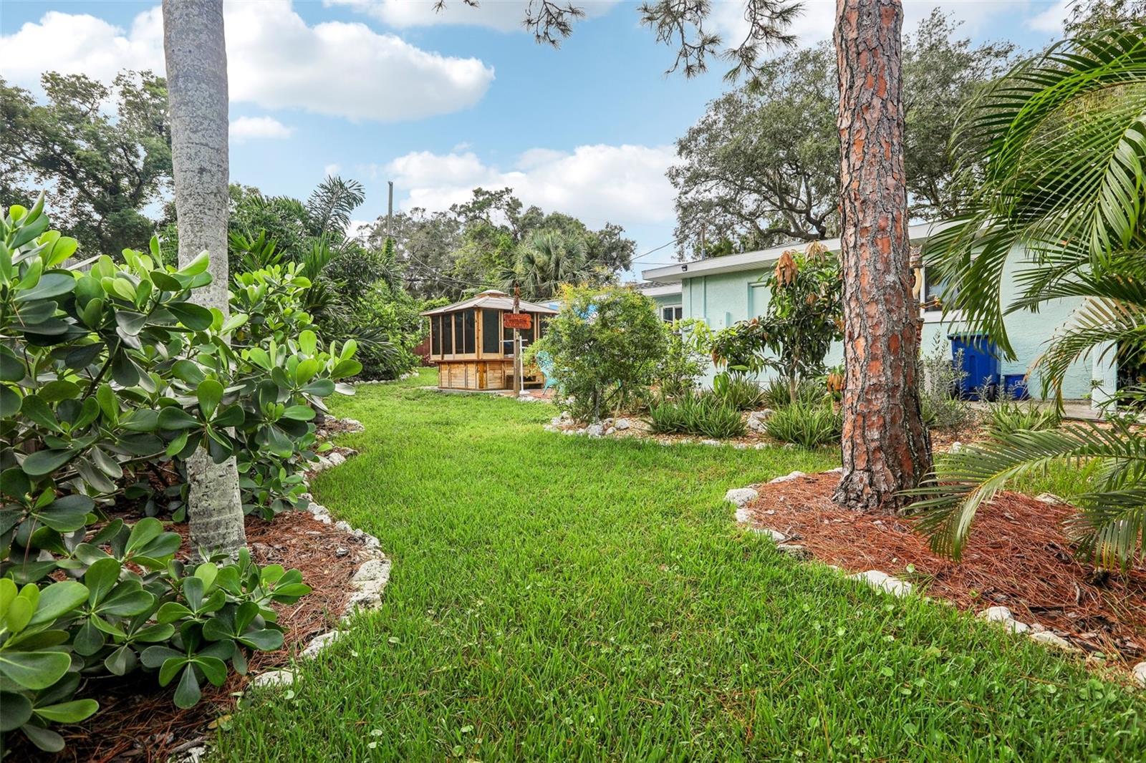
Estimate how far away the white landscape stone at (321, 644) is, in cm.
178.8
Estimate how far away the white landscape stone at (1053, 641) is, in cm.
178.8
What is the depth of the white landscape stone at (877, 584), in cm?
216.8
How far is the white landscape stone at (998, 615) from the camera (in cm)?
192.2
